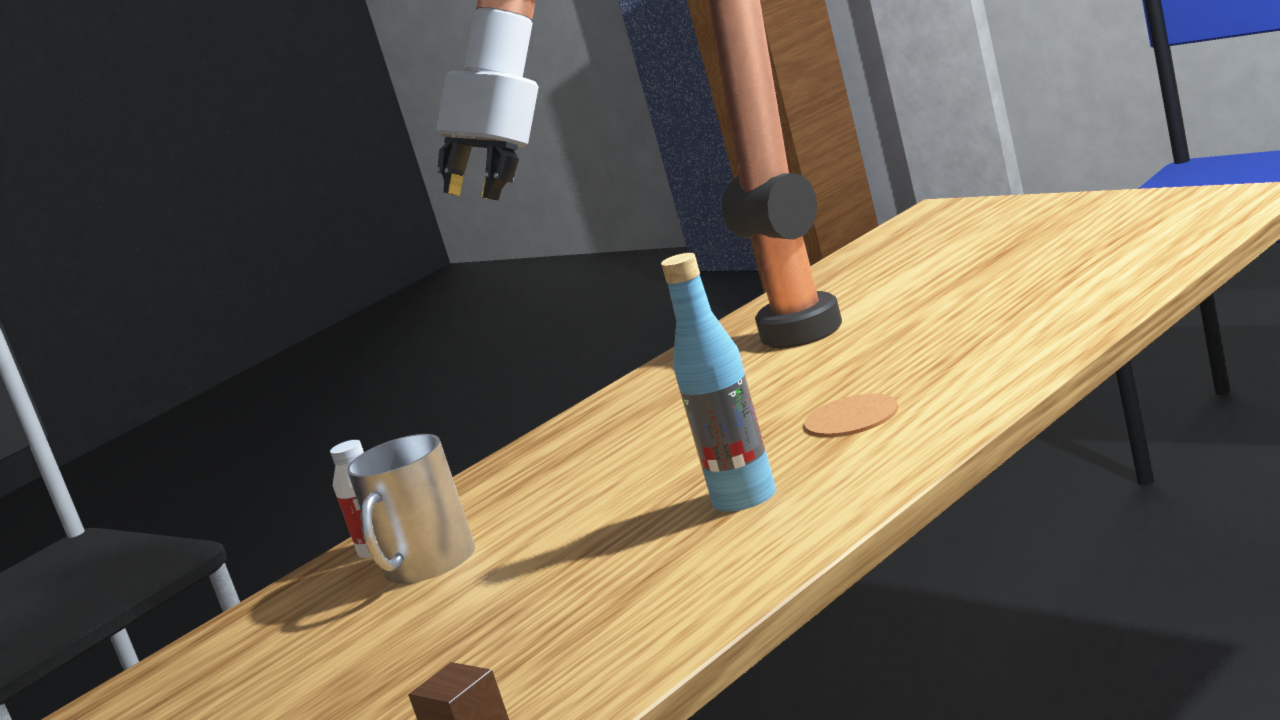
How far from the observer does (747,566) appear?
4.375 feet

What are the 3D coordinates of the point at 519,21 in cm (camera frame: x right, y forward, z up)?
(-11.7, 156.9, 32.9)

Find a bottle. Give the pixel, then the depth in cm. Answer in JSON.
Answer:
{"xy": [716, 395], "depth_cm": 141.1}

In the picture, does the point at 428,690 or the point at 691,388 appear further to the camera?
the point at 691,388

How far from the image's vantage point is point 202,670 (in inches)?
56.62

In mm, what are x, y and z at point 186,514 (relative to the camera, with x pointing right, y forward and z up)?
(-1151, 4096, -392)

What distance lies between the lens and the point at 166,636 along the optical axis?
11.056 feet

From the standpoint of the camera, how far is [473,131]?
1.56 meters

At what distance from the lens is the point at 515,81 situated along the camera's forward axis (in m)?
1.55

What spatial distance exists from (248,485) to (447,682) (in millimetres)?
3124

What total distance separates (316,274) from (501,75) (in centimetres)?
416.0

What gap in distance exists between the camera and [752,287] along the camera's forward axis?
462.8 centimetres

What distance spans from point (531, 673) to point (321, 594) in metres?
0.35

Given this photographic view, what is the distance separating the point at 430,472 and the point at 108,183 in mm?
3856

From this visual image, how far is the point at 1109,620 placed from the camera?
2.42m

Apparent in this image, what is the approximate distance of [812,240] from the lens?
395.4cm

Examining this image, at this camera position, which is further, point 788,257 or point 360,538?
point 788,257

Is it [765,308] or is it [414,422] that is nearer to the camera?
[765,308]
